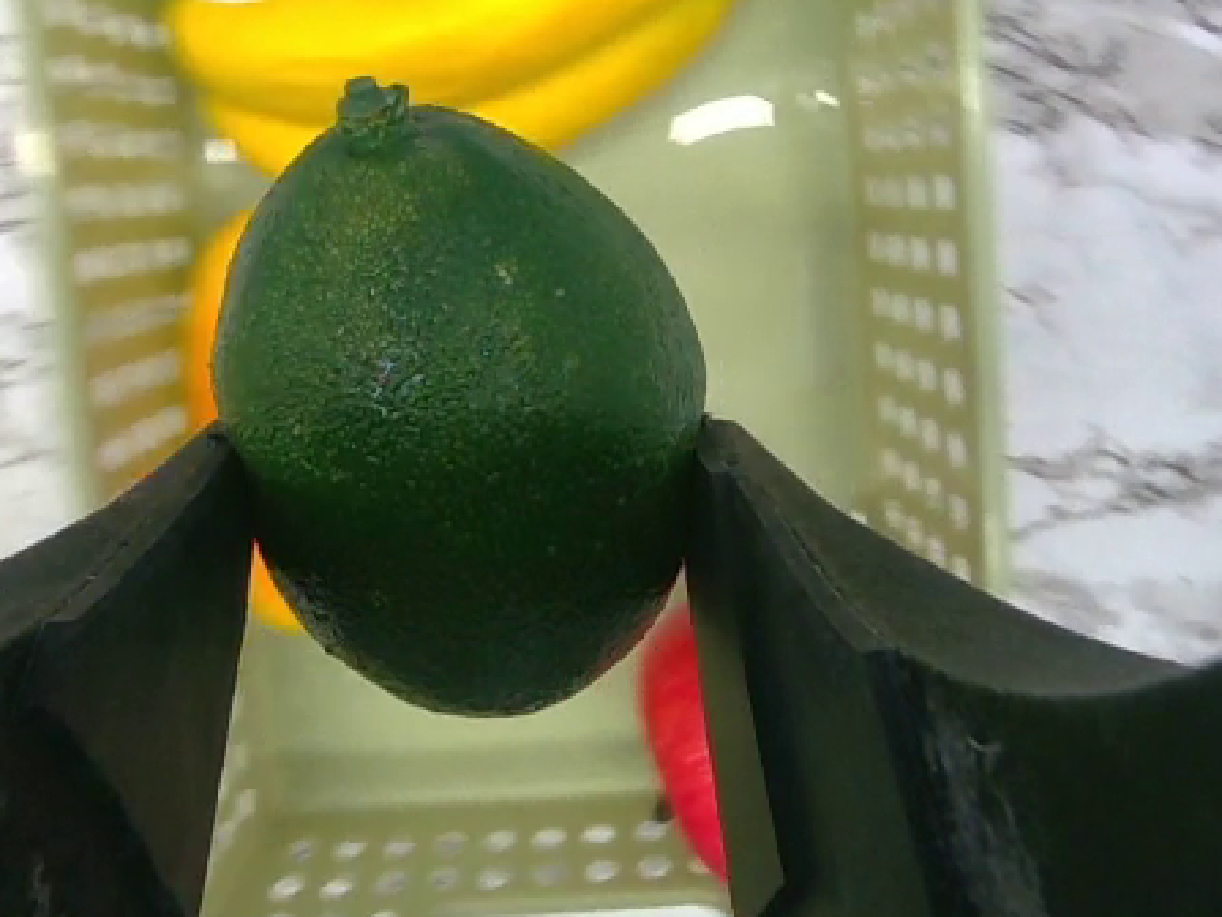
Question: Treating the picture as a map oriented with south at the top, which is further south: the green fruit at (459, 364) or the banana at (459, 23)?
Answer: the banana

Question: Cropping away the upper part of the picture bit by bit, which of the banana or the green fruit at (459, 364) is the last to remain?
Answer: the green fruit

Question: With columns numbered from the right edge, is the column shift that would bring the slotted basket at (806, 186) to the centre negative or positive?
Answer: positive

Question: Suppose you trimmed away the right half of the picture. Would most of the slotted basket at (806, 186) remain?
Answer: no

